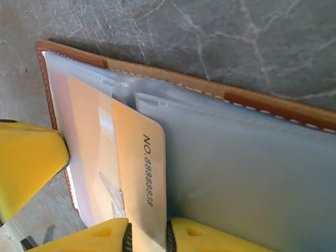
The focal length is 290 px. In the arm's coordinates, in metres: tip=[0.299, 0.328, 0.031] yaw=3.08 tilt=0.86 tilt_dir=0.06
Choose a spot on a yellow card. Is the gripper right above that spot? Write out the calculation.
Yellow card: pixel (140, 169)
Spot straight below the gripper: (151, 228)
Error right in the picture ≈ -0.007 m
Error up in the picture ≈ 0.021 m
Picture right, in the arm's axes = (cos(yaw), sin(yaw)) = (cos(3.08), sin(3.08)) = (-0.998, 0.062)
Picture up, in the arm's axes = (-sin(yaw), cos(yaw)) = (-0.062, -0.998)
Move = error right × picture right + error up × picture up = -0.007 × (-0.998, 0.062) + 0.021 × (-0.062, -0.998) = (0.006, -0.021) m
Target = tip + move = (0.299, 0.328) + (0.006, -0.021) = (0.305, 0.307) m
Distance to move = √(0.006² + (-0.021)²) = 0.022 m
Lined up (within 0.02 m)? 0.022 ≥ 0.02, so no
